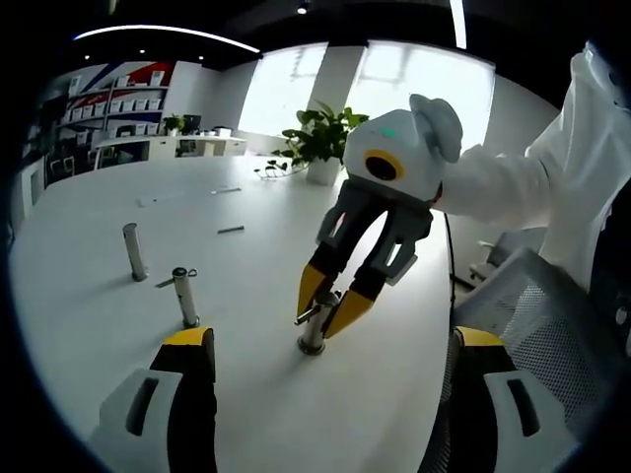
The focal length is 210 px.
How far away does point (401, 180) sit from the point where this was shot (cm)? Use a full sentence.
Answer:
Judging by eye, point (401, 180) is 13.2 cm from the camera.
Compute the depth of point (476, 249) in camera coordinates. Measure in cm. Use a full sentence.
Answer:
The distance between the lens and point (476, 249) is 195.8 cm.
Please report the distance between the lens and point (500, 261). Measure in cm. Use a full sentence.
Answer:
The distance between the lens and point (500, 261) is 143.0 cm.
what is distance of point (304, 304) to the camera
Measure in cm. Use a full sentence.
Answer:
Measured from the camera, point (304, 304) is 16.7 cm away.
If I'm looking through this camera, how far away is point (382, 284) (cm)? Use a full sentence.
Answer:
Point (382, 284) is at a depth of 15.6 cm.
